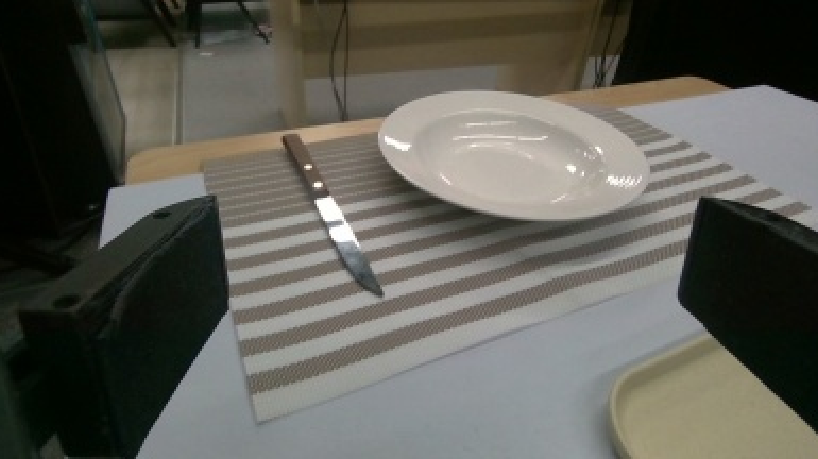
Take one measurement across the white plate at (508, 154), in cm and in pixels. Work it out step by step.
Real size ≈ 20.6 cm
Edges: (381, 129), (646, 182)
Apparent size = √((646 - 381)² + (182 - 129)²) = 270 px
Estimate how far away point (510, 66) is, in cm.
191.3
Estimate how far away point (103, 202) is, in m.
1.340
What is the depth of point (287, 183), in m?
0.371
